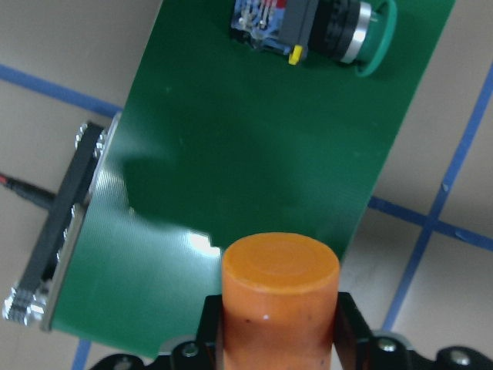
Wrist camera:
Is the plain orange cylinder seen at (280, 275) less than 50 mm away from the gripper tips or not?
yes
